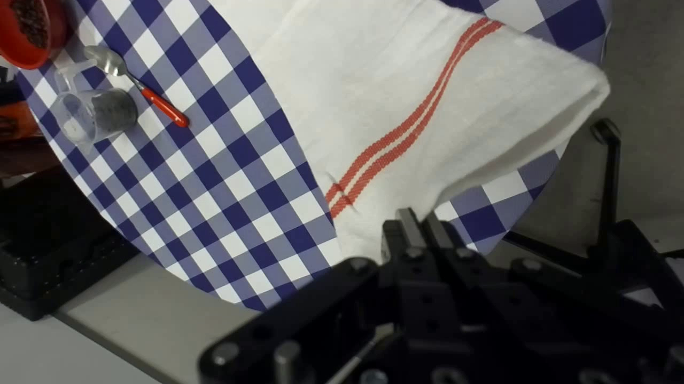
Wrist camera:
What is the depth value of the surface at [223, 109] in centimeters?
58.2 cm

What is the distance between the camera and the surface at [528, 196] in centimeters?
47.0 cm

Looking at this photo, what's the depth of the surface at [91, 365] in centimeters?
131.5 cm

In this picture, how far from the camera is the surface at [609, 64] in centimeters?
96.8 cm

How much more depth does the surface at [36, 173] have than the surface at [629, 101] in centimeters?
64.2 cm

Quick one: depth of the surface at [93, 248] in centimeters?
150.6 cm

distance from the surface at [36, 173] to the surface at [91, 365] in centimeters?
84.4 cm

